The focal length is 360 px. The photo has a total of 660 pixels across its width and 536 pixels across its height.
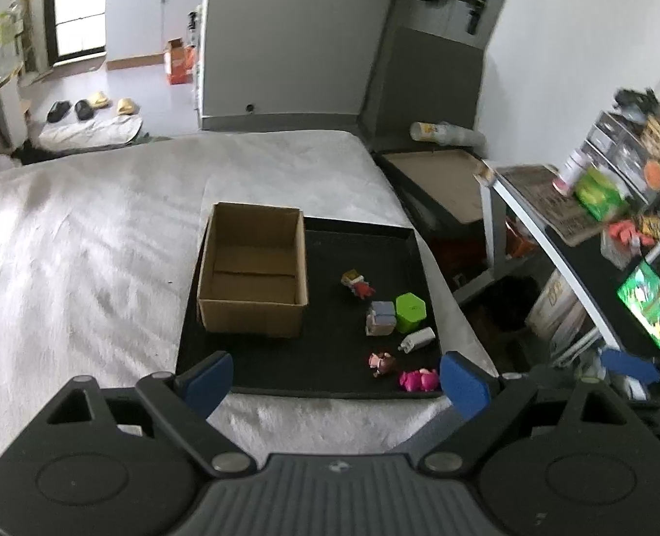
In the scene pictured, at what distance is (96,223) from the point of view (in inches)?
24.80

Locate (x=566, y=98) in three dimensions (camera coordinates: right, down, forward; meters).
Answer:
(0.660, -0.476, 0.773)

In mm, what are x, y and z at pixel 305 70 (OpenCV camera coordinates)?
(-134, -1025, 1684)

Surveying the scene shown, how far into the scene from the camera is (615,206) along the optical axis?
0.540 m

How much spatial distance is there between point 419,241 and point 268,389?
0.431 m

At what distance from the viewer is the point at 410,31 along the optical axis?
0.910 m

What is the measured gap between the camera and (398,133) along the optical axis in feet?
3.552

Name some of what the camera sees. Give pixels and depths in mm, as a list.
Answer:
- lilac block (381,319): 552 mm
- black tray (322,353): 531 mm
- pink toy (419,378): 508 mm
- green hexagonal block (410,307): 569 mm
- empty open cardboard box (254,275): 596 mm
- white bedspread (74,246): 582 mm

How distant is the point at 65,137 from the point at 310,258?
71.26 inches

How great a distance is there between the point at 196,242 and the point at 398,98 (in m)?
0.765

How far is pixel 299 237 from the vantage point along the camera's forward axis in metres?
0.570

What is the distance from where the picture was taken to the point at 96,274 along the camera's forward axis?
54.8 centimetres

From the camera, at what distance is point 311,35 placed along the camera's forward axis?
1533 mm

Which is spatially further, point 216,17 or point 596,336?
point 216,17

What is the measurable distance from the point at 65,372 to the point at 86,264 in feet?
0.712

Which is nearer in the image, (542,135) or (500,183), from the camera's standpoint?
(500,183)

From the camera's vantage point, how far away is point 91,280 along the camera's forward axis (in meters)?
0.537

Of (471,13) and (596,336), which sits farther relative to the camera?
(471,13)
